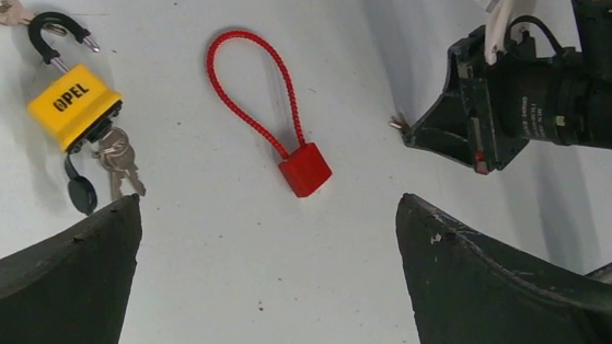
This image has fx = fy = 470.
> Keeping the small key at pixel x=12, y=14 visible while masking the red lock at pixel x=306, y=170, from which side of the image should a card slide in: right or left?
Right
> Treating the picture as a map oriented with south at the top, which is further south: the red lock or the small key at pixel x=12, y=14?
The small key
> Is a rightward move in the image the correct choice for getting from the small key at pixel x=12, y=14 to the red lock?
Yes
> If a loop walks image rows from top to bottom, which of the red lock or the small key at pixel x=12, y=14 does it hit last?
The red lock
